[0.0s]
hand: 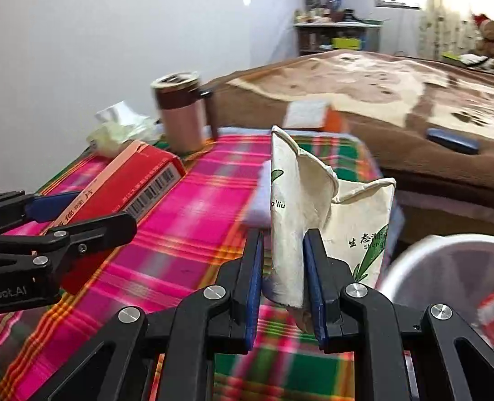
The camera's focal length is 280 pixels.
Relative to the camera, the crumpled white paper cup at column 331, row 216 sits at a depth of 13 centimetres.
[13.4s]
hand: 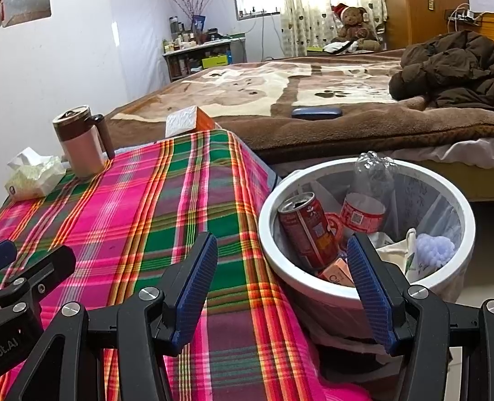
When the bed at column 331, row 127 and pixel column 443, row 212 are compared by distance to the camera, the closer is pixel column 443, row 212.
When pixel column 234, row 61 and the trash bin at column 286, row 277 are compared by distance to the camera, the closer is the trash bin at column 286, row 277.
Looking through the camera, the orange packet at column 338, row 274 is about 28 centimetres away.
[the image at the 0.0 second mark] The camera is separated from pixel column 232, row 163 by 44 centimetres.
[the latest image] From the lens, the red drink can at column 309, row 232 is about 31 centimetres away.
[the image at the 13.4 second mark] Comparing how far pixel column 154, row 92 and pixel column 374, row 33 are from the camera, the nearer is pixel column 154, row 92.
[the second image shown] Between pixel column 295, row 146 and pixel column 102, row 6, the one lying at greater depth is pixel column 102, row 6.
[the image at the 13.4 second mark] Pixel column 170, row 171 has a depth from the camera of 46 centimetres.
